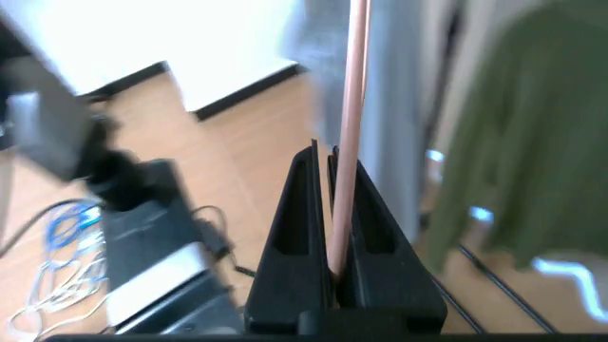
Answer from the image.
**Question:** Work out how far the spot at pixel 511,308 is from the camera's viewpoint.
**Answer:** ~93.4 centimeters

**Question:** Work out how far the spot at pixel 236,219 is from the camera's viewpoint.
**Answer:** ~139.9 centimeters

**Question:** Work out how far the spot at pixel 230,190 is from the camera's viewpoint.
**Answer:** ~150.6 centimeters

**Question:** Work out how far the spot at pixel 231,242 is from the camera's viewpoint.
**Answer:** ~133.6 centimeters

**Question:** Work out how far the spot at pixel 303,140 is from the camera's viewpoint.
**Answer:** ~156.2 centimeters

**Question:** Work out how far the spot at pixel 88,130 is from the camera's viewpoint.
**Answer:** ~39.0 centimeters

